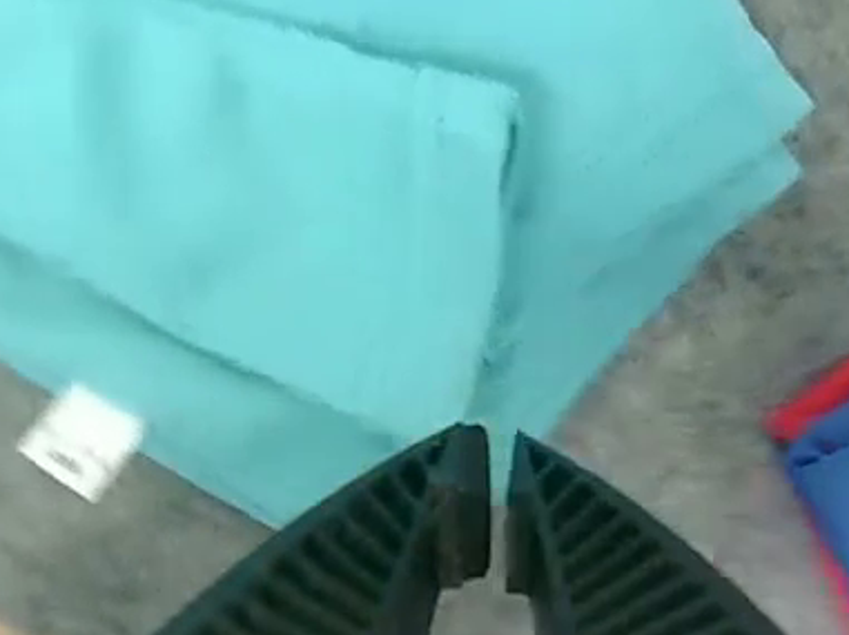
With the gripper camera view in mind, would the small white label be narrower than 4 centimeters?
yep
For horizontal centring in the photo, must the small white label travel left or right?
right
